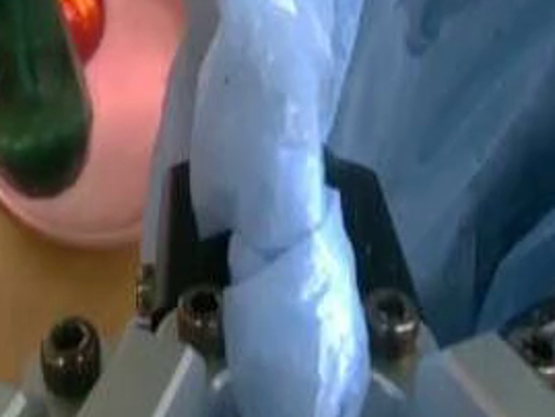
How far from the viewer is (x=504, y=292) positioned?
251 mm

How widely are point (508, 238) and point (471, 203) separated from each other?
0.074 feet

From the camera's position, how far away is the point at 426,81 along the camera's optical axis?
212mm

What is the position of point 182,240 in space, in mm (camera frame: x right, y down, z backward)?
(-16, 4, -111)

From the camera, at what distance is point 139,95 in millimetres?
532

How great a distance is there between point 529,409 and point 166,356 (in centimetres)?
4.4

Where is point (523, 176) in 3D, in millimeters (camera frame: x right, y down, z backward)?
(82, -9, -236)

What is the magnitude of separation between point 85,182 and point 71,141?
0.034 meters

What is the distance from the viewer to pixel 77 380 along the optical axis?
0.304ft

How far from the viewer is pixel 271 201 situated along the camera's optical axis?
0.317 ft

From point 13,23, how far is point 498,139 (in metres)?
0.303

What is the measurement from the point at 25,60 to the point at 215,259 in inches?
14.02

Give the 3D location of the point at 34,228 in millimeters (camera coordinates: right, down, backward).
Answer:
(-177, 11, -468)

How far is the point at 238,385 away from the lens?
9.6cm

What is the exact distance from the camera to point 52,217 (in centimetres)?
48.1

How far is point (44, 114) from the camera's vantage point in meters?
0.449

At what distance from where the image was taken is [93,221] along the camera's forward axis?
1.599 feet
